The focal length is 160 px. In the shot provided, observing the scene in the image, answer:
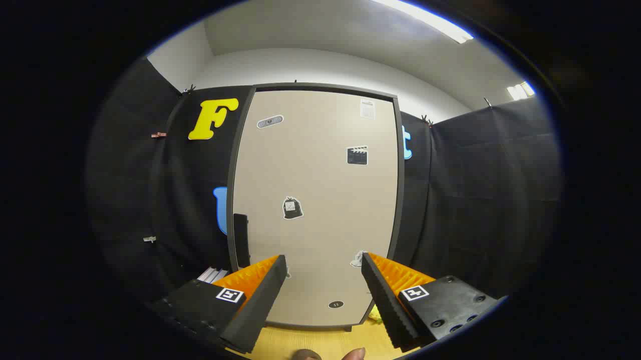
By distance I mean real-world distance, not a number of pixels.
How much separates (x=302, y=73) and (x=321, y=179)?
110.5 centimetres

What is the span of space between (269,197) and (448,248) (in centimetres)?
103.6

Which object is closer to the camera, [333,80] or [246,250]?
[246,250]

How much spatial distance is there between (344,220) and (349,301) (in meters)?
0.26

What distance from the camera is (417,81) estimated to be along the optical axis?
3.868 feet

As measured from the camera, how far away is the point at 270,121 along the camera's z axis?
31.2cm

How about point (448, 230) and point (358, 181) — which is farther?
point (448, 230)

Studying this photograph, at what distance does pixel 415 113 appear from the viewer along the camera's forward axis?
1116mm

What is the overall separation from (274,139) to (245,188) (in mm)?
128

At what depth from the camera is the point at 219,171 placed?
2.199ft

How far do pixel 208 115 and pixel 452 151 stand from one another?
1461mm

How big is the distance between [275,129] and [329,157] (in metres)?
0.13

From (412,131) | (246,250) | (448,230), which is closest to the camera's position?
(246,250)

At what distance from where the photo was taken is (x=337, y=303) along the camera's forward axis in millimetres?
309

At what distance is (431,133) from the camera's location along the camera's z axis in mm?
958

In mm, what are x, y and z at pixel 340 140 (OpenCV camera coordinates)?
(32, -108, 320)

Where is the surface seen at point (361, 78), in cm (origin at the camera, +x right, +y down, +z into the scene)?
(29.4, -100.1, 102.9)

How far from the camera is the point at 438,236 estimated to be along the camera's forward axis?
0.83 m

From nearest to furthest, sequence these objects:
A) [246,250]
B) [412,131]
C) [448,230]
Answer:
[246,250], [448,230], [412,131]

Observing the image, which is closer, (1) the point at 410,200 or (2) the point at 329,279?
(2) the point at 329,279

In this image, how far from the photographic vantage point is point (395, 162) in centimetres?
32.8

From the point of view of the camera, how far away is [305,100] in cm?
31.6

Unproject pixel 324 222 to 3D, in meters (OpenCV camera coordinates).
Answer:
(0.000, 0.080, 0.313)
